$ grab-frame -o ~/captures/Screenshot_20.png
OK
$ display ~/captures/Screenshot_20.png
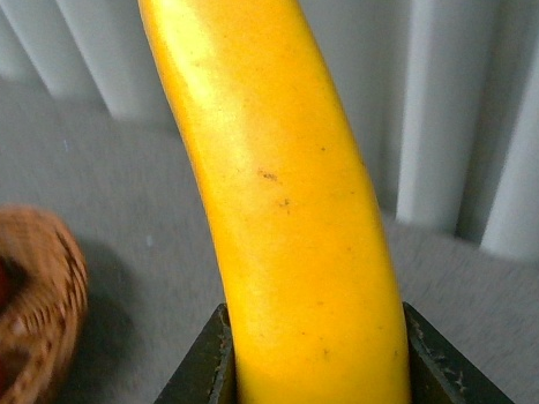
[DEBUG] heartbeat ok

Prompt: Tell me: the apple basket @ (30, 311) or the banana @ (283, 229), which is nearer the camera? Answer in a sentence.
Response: Comparing the apple basket @ (30, 311) with the banana @ (283, 229), the nearer to the camera is the banana.

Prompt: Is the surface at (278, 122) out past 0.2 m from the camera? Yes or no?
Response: no

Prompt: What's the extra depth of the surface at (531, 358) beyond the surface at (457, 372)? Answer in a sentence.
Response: The distance from the camera to the surface at (531, 358) exceeds that to the surface at (457, 372) by 0.229 m.

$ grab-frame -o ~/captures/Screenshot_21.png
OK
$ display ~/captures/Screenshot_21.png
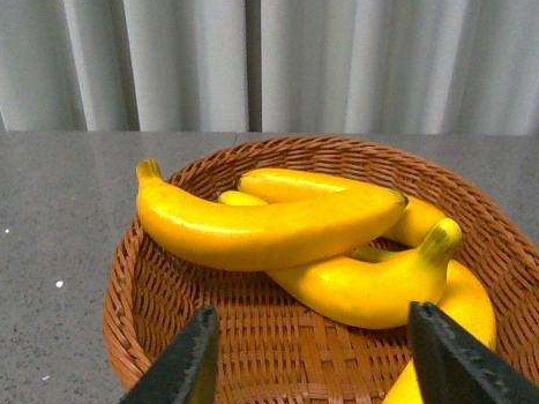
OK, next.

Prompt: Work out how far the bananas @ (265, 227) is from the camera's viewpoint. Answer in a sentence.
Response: Judging by eye, the bananas @ (265, 227) is 0.286 m from the camera.

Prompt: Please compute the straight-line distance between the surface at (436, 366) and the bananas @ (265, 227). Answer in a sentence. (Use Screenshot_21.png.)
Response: As the crow flies, the surface at (436, 366) to the bananas @ (265, 227) is 0.207 m.

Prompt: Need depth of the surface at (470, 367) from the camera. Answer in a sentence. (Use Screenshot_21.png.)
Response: The estimated depth of the surface at (470, 367) from the camera is 0.075 m.

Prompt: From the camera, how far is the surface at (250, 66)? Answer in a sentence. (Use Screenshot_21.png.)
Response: The camera depth at the surface at (250, 66) is 0.617 m.

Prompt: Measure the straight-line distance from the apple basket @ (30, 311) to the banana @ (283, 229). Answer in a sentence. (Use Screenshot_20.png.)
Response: The distance separating the apple basket @ (30, 311) and the banana @ (283, 229) is roughly 0.374 m.

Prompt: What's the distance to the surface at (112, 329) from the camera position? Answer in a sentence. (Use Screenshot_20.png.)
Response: From where the picture was taken, the surface at (112, 329) is about 0.372 m away.

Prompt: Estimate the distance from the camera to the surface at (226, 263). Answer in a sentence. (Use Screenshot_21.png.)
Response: The camera sees the surface at (226, 263) at a depth of 0.287 m.

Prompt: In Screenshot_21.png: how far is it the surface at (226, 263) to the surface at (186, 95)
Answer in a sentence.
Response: The actual distance between the surface at (226, 263) and the surface at (186, 95) is close to 0.411 m.

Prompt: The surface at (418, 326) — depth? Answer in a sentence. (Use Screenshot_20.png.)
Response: The distance from the camera to the surface at (418, 326) is 0.086 m.

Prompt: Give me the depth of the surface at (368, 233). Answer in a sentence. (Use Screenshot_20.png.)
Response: The depth of the surface at (368, 233) is 0.079 m.

